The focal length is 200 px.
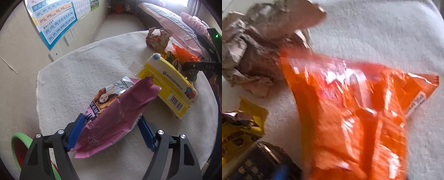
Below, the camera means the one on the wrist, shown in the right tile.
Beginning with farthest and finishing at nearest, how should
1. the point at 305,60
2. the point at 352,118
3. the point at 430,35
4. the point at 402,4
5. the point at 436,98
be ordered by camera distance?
the point at 402,4, the point at 430,35, the point at 436,98, the point at 305,60, the point at 352,118

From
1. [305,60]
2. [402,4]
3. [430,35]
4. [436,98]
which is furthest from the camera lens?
[402,4]

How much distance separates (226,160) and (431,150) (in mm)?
155

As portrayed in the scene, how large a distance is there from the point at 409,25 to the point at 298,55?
0.120 meters

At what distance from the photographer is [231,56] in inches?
4.81

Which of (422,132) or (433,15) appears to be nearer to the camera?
(422,132)

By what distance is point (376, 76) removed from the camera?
0.390 ft

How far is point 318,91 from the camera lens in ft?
0.346

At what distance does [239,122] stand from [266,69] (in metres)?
0.044

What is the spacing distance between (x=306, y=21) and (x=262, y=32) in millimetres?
32

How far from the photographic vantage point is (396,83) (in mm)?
121

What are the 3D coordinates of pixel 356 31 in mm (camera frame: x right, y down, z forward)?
(22, -57, 186)

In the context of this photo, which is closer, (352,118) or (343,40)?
(352,118)

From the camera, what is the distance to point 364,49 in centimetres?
17.4

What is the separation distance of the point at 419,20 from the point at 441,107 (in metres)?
0.095

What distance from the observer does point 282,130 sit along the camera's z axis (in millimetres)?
152

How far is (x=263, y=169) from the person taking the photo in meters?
0.119

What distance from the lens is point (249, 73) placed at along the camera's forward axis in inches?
5.53

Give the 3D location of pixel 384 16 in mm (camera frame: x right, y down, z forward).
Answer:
(51, -76, 189)

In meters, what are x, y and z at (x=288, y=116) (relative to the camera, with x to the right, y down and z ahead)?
(-0.036, 0.021, 0.157)

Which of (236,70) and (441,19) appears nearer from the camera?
(236,70)

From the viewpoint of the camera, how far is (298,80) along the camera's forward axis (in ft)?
0.365
